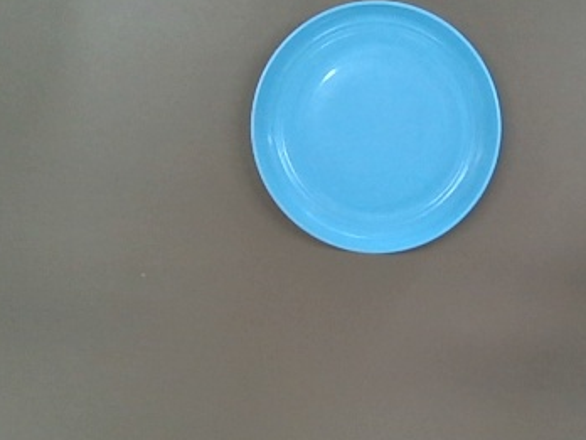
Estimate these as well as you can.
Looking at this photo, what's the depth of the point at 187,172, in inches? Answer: 22.3 inches
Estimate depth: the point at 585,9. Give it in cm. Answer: 49.9 centimetres
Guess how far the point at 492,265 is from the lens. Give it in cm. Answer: 54.6 centimetres
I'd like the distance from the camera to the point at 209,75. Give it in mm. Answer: 550 millimetres
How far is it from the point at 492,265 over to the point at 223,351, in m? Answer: 0.250 metres
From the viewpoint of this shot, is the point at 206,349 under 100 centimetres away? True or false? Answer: true
